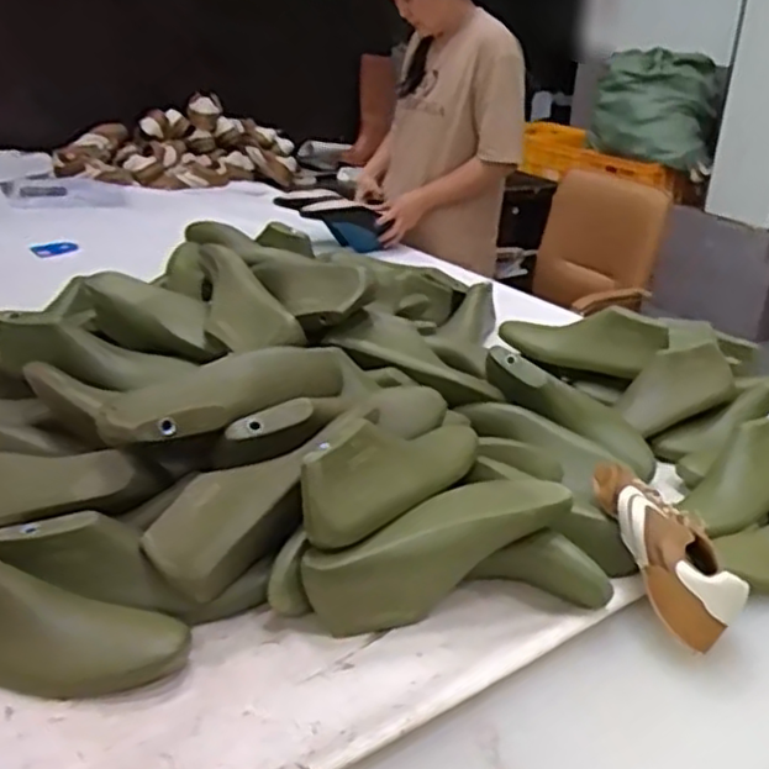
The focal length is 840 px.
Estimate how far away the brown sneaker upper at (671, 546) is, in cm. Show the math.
Edges: (595, 467), (726, 628)
True size ≈ 22.3 cm
Size in the image = sqrt((726 - 595)^2 + (628 - 467)^2) = 208 px
Distance from the camera = focal length * true size / size in the image = 840 * 22.3 / 208 = 90.1 cm
